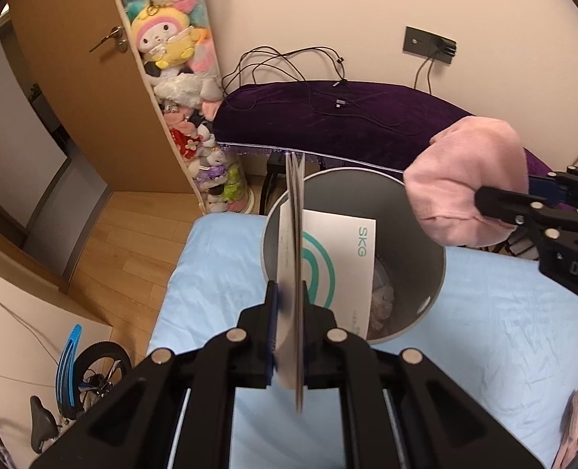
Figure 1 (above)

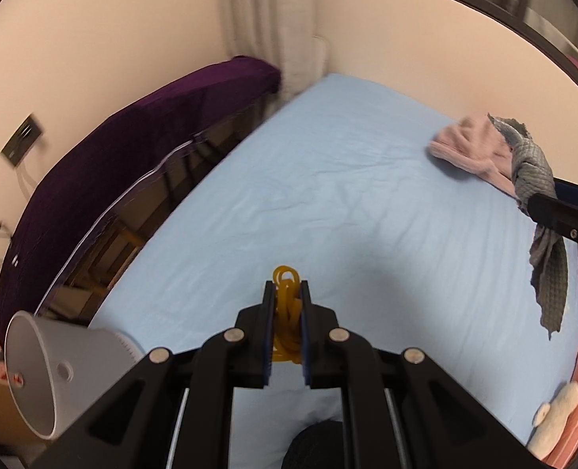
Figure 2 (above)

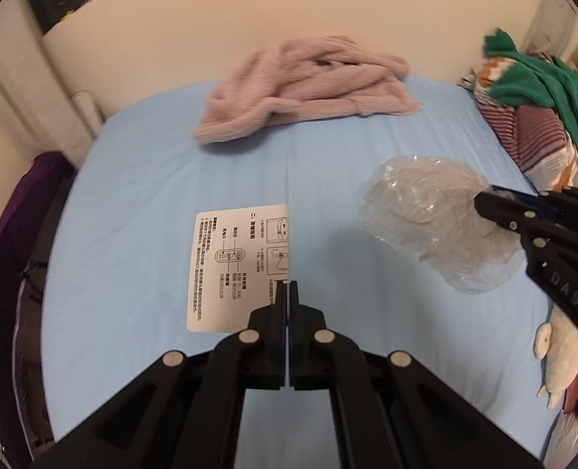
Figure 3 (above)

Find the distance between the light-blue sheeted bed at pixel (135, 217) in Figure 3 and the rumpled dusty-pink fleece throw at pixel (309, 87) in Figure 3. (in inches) 19.6 in
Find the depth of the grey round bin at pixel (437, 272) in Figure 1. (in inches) 9.1 in
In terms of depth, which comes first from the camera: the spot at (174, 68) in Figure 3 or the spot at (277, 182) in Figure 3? the spot at (277, 182) in Figure 3
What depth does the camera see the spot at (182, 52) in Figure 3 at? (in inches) 21.4 in
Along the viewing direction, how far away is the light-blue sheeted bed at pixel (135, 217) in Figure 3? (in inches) 17.9 in
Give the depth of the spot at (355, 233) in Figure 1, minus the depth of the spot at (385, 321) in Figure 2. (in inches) -11.6 in
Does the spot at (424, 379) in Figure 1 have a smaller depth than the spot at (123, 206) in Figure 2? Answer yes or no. yes
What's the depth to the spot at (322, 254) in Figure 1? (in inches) 5.7 in
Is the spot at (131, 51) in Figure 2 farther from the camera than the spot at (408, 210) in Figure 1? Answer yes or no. yes
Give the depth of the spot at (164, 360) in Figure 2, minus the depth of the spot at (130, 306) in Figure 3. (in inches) -12.4 in
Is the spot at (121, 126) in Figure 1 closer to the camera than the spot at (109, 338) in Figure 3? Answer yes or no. no
